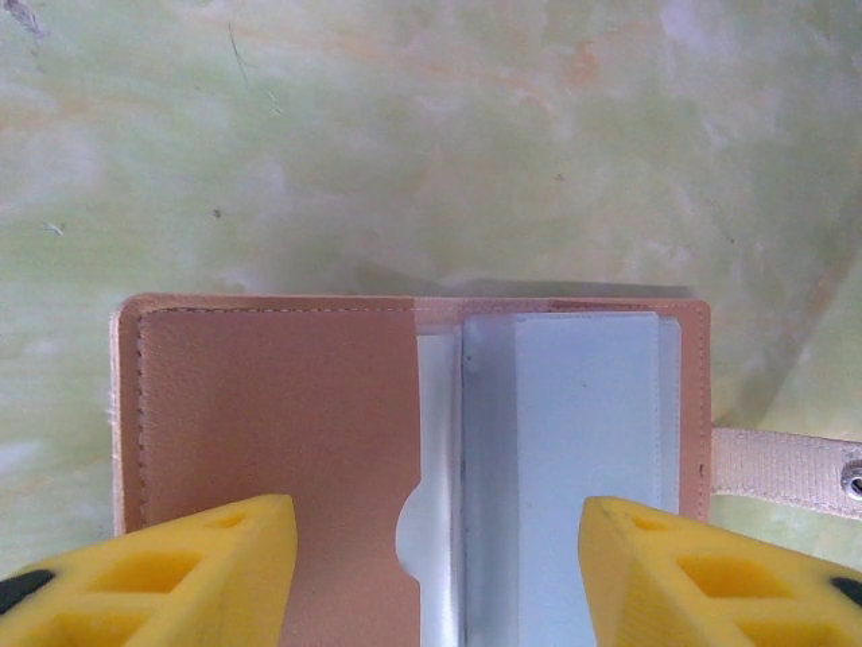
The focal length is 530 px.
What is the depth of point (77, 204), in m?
0.10
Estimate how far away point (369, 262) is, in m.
0.13
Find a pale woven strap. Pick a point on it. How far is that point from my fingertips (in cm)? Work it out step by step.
Where the fingertips would meet: at (437, 488), depth ≈ 9.5 cm
Pale woven strap: at (783, 468), depth ≈ 16.1 cm
Forward = object depth - fingertip depth = 16.1 - 9.5 = 6.6 cm
Right of the fingertips ≈ 10.7 cm
Down from the fingertips ≈ 1.5 cm
Total distance = √(forward² + right² + down²) = √(6.6² + 10.7² + 1.5²) = 12.7 cm
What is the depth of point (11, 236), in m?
0.10
